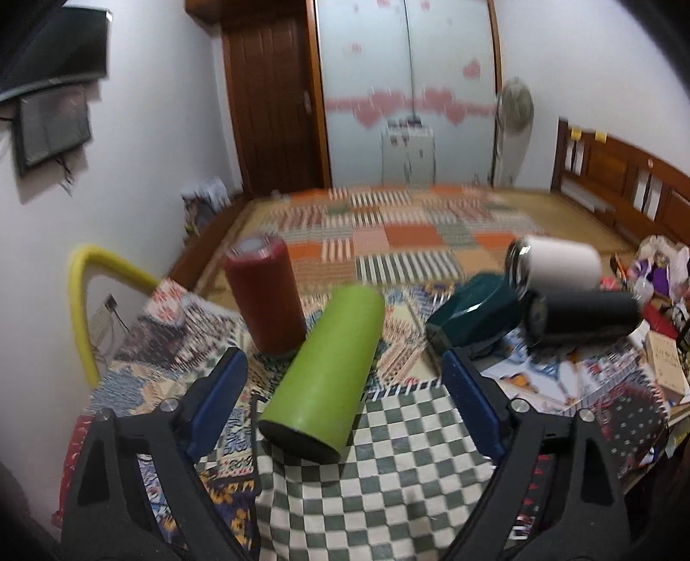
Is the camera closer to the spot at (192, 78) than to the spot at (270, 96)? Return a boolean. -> true
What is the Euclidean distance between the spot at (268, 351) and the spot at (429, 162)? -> approx. 1.74 m
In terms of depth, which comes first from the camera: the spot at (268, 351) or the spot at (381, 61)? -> the spot at (268, 351)
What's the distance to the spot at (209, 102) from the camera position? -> approx. 1.82 m
